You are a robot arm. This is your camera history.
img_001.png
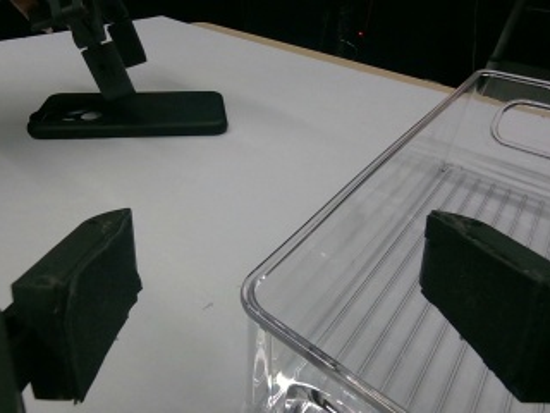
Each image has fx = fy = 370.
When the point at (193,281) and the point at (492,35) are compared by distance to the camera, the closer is the point at (193,281).
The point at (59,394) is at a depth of 0.060 meters.
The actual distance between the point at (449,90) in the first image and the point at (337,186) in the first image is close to 0.325 meters.
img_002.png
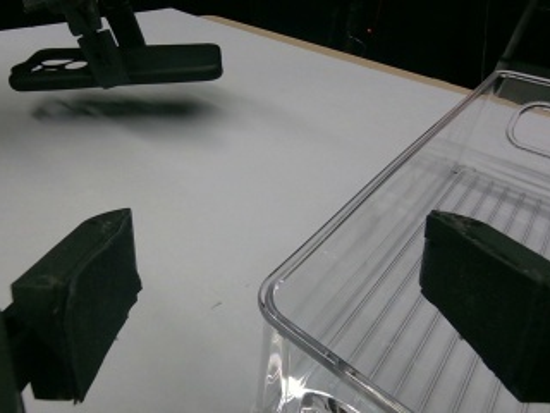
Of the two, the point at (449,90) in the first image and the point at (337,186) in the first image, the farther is the point at (449,90) in the first image.
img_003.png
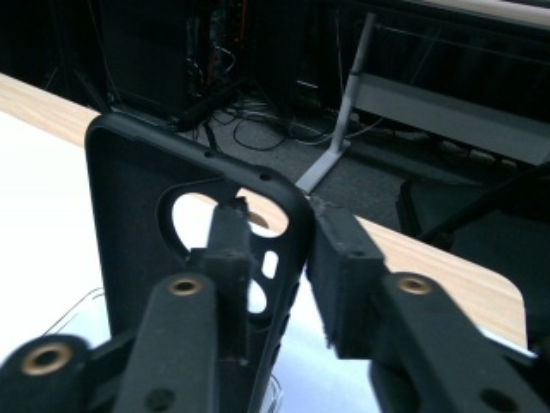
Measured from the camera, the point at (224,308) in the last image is 0.076 meters away.
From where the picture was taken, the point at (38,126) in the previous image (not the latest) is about 0.290 meters away.
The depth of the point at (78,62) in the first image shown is 0.434 meters.
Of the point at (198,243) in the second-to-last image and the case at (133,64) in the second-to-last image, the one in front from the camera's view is the point at (198,243) in the second-to-last image.
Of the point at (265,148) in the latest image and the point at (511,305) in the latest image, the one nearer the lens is the point at (511,305) in the latest image.
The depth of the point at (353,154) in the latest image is 1.778 meters.
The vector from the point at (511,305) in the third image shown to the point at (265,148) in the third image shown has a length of 1.446 meters.
